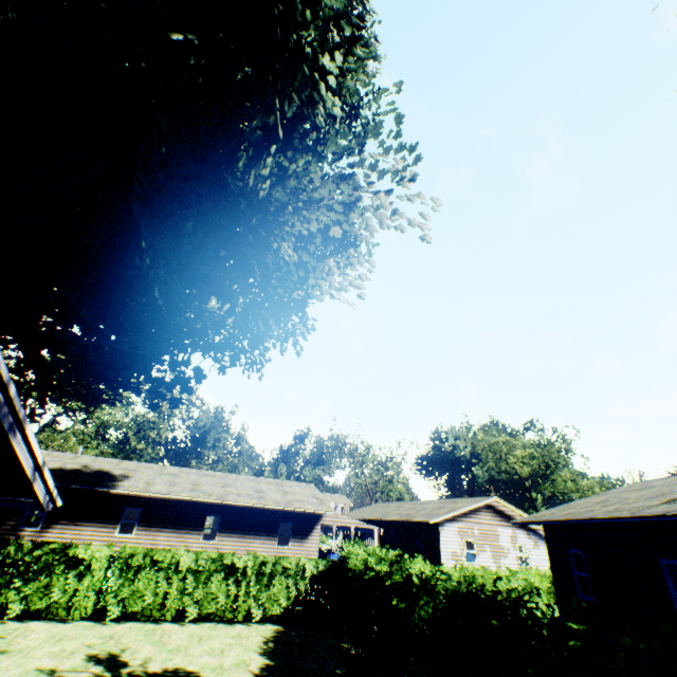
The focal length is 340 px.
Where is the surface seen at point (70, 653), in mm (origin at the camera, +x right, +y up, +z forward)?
(-7322, -8592, 9242)

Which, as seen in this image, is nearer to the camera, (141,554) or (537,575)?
(141,554)

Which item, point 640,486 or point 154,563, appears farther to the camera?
point 640,486

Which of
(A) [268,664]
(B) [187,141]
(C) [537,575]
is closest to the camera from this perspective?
(B) [187,141]

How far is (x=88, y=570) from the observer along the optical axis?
12172 millimetres

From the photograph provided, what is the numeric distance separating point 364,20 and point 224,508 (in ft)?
85.2

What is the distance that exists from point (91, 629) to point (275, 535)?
13.9 m

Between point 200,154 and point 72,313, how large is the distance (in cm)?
1152

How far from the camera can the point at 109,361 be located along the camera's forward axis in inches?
639

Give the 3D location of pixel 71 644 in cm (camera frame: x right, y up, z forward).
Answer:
(-772, -886, 979)

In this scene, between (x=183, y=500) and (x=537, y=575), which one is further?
(x=183, y=500)

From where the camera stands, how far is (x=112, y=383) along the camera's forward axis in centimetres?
1476

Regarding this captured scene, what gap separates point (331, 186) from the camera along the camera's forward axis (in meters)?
9.29

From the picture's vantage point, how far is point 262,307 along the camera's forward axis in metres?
13.8

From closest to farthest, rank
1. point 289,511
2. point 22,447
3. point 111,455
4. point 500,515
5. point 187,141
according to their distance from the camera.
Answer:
point 22,447, point 187,141, point 289,511, point 500,515, point 111,455

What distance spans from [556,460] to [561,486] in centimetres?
912

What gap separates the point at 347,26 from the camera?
560 centimetres

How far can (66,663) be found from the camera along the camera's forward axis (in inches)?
340

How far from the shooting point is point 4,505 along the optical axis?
5.21 m

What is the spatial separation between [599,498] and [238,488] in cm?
2217

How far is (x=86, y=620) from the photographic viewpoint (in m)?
11.9

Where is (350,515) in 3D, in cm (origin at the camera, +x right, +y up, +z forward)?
(141, -2048, 3912)

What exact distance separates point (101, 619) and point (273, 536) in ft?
41.9
